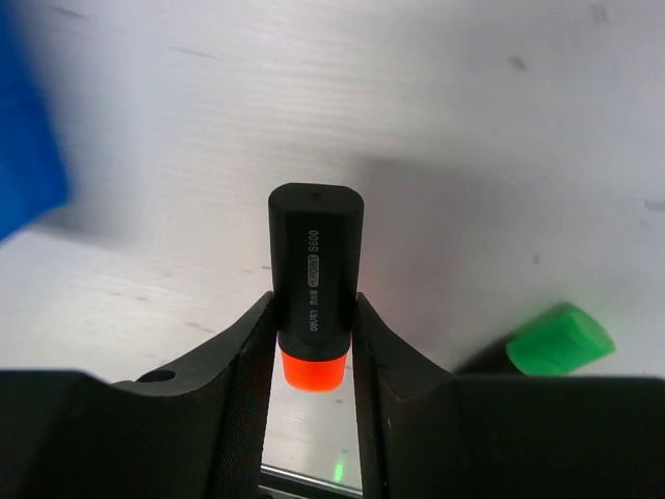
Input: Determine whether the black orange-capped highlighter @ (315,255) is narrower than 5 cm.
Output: yes
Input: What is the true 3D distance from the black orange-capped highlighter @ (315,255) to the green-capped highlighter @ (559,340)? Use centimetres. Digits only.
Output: 12
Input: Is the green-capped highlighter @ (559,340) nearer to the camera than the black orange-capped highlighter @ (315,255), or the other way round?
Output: black orange-capped highlighter
